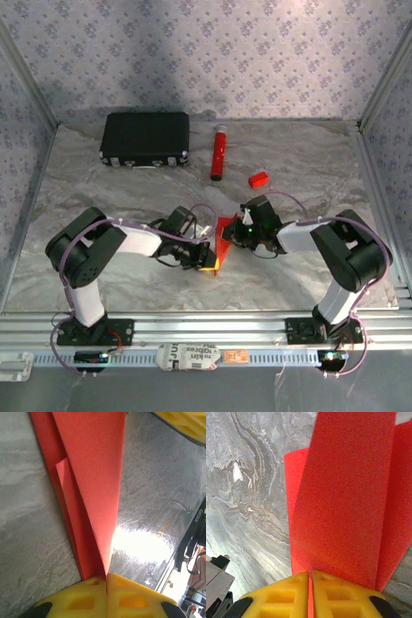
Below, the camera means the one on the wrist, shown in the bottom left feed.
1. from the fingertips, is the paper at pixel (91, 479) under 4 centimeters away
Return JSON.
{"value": false}
